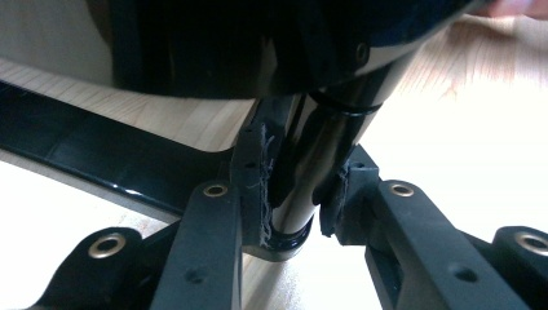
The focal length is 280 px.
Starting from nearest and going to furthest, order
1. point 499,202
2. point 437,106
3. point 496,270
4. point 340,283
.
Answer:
point 496,270 < point 340,283 < point 499,202 < point 437,106

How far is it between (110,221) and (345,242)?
0.285ft

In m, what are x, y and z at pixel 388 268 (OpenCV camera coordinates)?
(0.029, 0.028, 0.070)

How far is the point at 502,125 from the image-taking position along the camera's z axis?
17.4 cm

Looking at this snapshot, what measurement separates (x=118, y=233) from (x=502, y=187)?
0.176 metres

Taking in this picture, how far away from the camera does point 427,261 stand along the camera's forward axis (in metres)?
0.051

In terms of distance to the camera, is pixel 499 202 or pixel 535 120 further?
pixel 535 120

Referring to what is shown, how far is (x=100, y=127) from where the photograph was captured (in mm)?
110

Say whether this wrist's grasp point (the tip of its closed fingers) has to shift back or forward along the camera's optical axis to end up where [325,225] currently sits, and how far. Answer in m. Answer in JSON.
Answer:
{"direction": "back", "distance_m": 0.022}

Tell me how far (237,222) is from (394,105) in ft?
0.459

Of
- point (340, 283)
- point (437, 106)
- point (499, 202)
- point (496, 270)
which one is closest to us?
point (496, 270)

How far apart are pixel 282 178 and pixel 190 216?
3.0 cm

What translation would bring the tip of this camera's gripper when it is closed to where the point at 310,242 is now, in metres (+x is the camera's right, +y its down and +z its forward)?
(0.005, 0.034, 0.003)

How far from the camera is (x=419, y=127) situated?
0.529 ft

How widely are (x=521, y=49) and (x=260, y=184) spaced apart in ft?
0.904

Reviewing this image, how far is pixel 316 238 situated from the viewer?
11.5 cm

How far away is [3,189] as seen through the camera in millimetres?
107

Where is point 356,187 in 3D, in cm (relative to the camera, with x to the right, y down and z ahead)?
(2.3, 0.9, 7.9)

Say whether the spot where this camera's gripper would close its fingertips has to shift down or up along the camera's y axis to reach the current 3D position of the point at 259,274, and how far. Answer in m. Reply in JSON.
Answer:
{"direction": "down", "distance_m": 0.043}

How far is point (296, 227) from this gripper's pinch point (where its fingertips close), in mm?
29

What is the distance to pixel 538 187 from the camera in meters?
0.150

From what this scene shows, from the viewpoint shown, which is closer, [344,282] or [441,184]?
[344,282]

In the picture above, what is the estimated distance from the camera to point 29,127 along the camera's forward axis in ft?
0.344

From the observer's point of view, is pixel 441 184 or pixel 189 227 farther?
pixel 441 184

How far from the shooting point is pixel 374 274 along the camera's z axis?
72 mm

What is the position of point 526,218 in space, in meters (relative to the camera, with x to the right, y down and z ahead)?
(0.125, 0.032, 0.138)

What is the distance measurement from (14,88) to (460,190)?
21.0 cm
